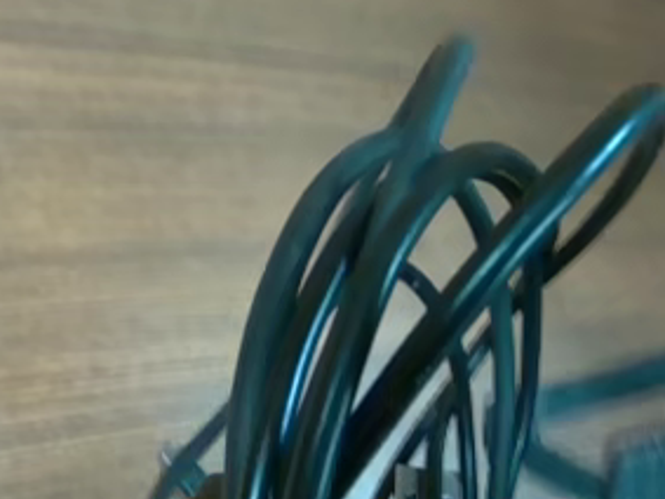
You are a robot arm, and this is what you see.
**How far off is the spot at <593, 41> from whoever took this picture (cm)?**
Maybe 56.5 centimeters.

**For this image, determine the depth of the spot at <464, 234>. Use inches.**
Somewhere near 17.6 inches.

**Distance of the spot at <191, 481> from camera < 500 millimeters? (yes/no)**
yes

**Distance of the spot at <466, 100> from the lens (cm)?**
About 46.8 centimeters.

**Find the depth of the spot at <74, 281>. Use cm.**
29.9 centimeters.

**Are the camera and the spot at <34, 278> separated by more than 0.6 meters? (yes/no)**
no

